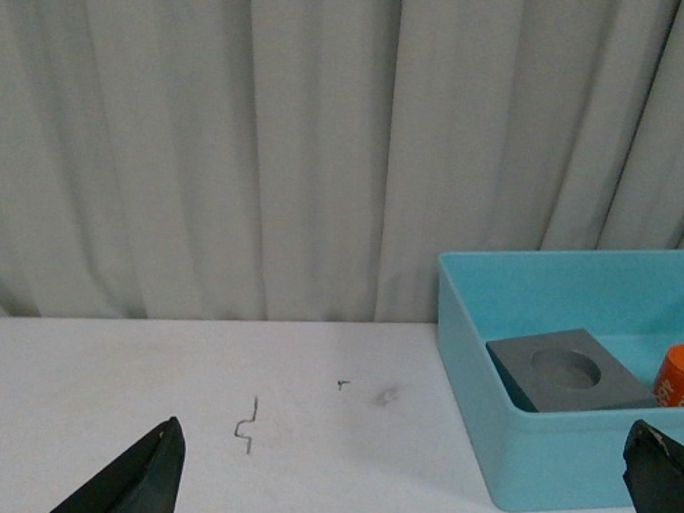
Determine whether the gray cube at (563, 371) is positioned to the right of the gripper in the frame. yep
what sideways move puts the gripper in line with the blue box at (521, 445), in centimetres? 10.9 centimetres right
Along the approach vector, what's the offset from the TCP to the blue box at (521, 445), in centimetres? 18.7 centimetres
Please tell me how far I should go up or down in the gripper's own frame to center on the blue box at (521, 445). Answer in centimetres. 18.5 centimetres down
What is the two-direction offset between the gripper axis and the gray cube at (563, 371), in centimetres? 16.4 centimetres right; 18.3 centimetres down
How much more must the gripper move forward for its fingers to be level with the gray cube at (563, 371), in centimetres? 26.6 centimetres
